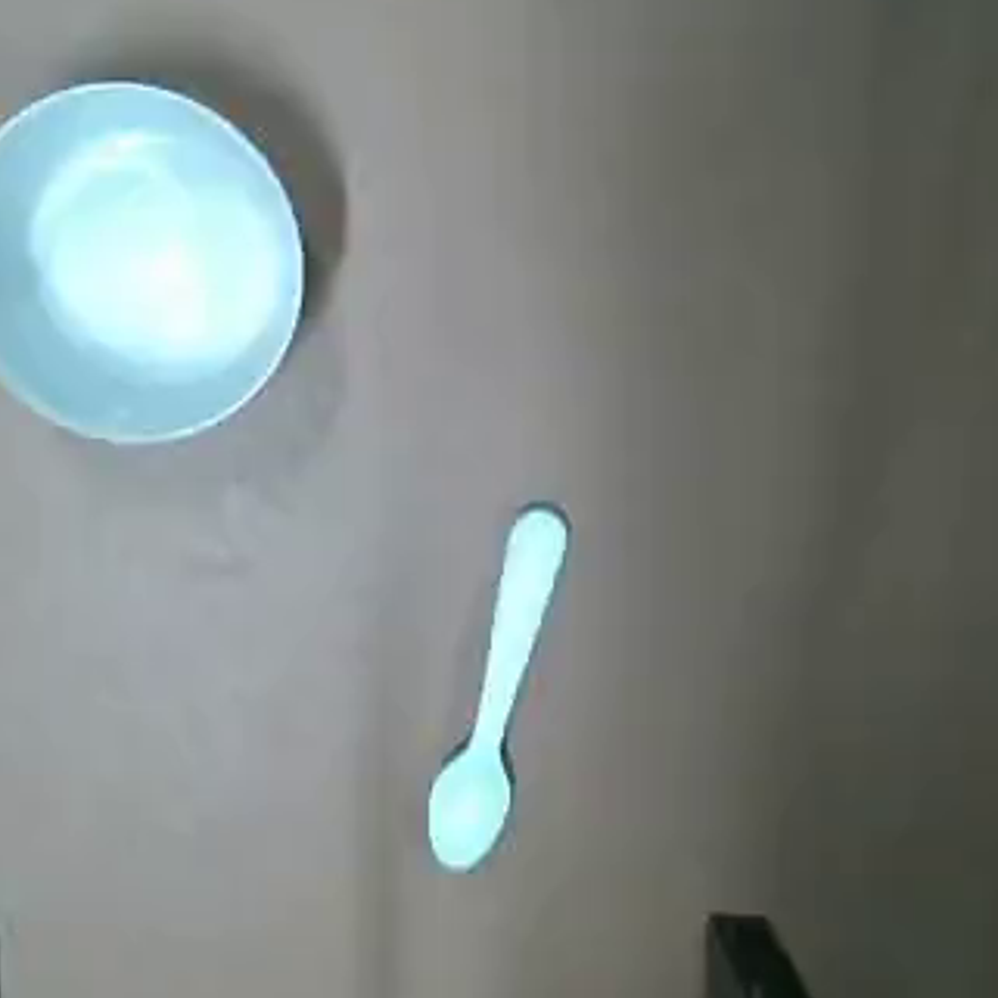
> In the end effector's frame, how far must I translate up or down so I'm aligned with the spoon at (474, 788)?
down by 9.9 cm
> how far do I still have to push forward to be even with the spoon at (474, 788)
~34.9 cm
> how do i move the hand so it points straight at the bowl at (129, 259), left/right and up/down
left by 10.6 cm, then up by 11.8 cm
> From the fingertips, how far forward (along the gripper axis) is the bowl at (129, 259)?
~30.8 cm
